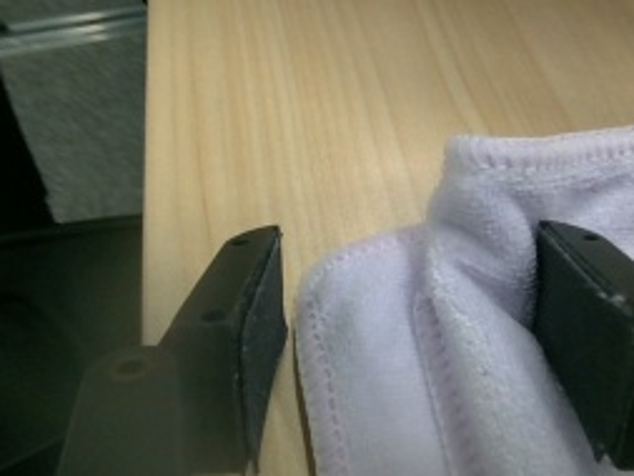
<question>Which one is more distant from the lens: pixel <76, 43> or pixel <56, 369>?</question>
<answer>That would be pixel <76, 43>.</answer>
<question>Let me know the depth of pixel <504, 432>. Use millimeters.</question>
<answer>I'd say 79 millimetres.</answer>
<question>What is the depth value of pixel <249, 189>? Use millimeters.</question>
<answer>135 millimetres.</answer>
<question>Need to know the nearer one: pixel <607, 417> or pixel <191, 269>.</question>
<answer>It's pixel <607, 417>.</answer>
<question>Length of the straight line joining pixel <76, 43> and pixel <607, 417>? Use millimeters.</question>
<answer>My estimate is 1411 millimetres.</answer>
